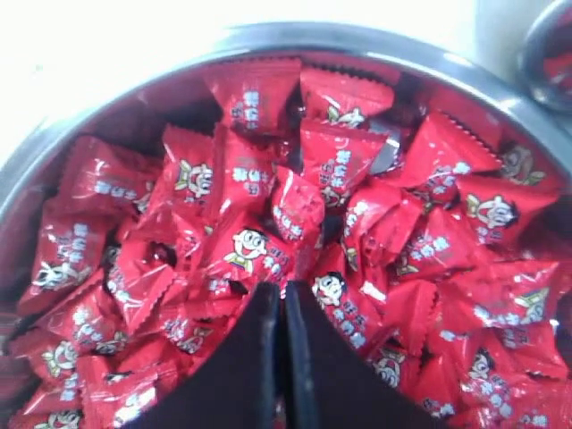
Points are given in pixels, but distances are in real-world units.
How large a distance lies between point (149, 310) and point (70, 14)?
0.376ft

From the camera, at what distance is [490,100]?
130 mm

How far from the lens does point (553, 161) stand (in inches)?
5.25

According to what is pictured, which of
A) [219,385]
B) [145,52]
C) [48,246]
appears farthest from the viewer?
[48,246]

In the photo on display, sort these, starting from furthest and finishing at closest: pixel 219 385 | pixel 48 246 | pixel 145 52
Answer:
1. pixel 48 246
2. pixel 145 52
3. pixel 219 385

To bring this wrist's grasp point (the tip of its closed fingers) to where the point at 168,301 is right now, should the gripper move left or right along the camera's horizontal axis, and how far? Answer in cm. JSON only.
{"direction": "left", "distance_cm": 4.1}

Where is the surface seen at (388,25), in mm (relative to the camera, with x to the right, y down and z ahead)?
(38, -63, 164)

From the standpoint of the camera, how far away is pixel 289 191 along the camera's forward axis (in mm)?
149

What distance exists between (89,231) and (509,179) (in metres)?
0.150

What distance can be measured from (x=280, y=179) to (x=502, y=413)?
0.112m

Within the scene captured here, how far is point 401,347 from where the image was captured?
0.164 m

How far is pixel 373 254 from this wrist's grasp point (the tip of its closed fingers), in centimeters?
4.7

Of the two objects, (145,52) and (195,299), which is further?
(195,299)

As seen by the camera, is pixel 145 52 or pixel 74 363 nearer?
pixel 145 52

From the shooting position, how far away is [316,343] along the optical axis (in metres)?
0.084

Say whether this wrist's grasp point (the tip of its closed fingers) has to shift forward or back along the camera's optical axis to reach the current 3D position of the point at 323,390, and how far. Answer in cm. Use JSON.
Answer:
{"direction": "back", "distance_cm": 5.2}

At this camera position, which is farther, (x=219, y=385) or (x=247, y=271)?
(x=247, y=271)

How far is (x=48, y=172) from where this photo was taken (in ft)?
0.464

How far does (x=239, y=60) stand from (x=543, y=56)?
0.084 m

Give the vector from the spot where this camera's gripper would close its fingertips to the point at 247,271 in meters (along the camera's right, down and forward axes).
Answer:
(-0.012, -0.006, 0.030)

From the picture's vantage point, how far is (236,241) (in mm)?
151

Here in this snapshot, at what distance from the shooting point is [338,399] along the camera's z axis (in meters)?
0.066

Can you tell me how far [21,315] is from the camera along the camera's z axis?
16.0cm

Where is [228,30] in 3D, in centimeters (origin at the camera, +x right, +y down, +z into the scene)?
(-1.7, -4.9, 13.0)

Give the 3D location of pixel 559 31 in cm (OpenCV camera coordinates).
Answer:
(6.7, -4.0, 10.8)

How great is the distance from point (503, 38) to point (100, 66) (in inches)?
5.60
